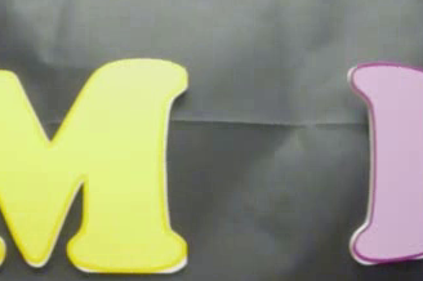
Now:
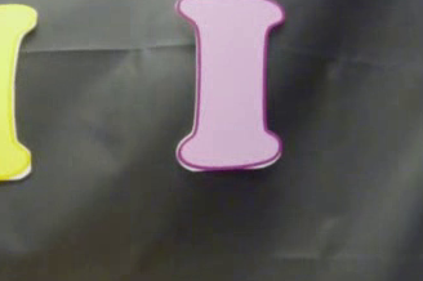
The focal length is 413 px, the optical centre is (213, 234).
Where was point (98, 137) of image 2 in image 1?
[264, 227]
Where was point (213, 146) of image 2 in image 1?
[385, 237]
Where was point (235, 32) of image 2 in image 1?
[405, 111]
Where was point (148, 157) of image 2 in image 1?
[320, 251]
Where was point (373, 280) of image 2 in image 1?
out of view
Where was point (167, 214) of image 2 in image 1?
out of view
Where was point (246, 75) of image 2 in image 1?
[417, 158]
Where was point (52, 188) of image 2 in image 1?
out of view
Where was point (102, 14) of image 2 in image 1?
[258, 81]
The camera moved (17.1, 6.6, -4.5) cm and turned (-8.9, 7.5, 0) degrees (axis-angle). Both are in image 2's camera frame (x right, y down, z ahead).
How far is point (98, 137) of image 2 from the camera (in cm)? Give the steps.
In image 1: (264, 227)
Lens distortion: too large to triangulate
Depth by eye ≈ 59.0 cm
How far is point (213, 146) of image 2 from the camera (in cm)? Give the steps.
In image 1: (385, 237)
Lens distortion: too large to triangulate
Depth by eye ≈ 61.8 cm
